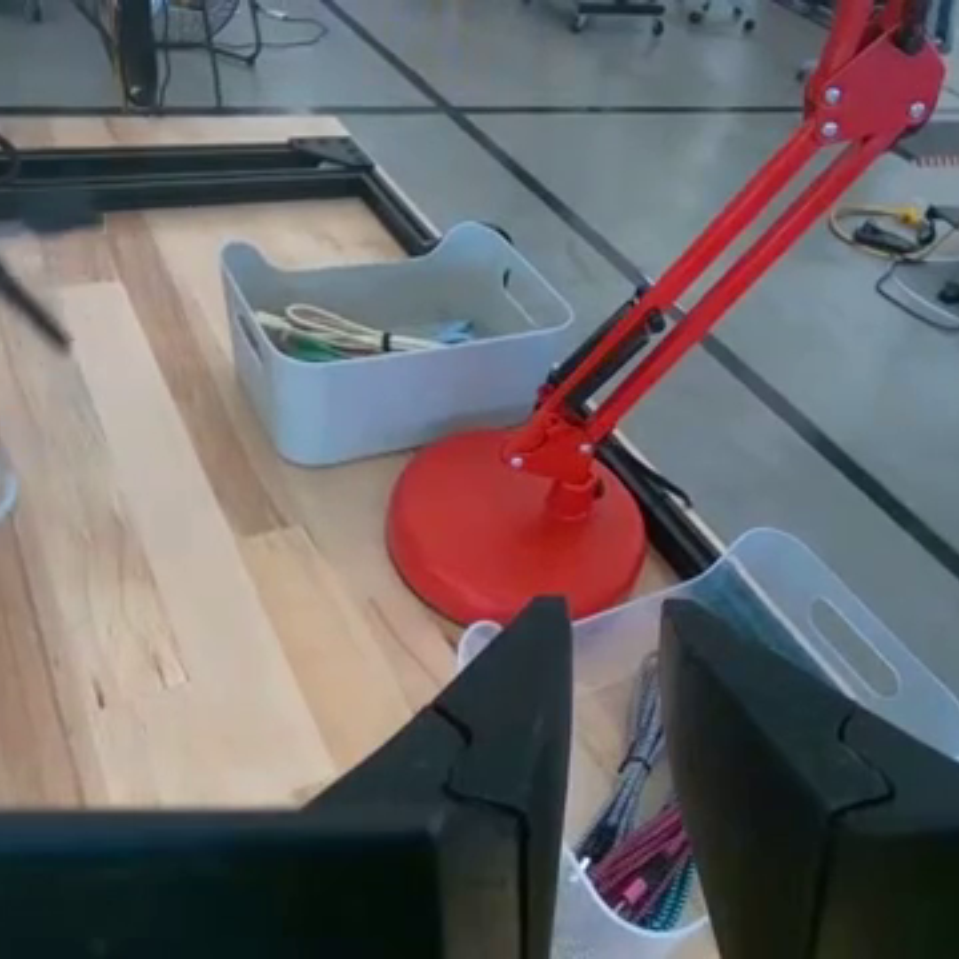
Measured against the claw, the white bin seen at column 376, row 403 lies left.
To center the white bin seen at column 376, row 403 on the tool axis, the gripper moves 10 cm left and 8 cm down.
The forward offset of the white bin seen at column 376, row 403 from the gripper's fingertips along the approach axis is 39 cm.
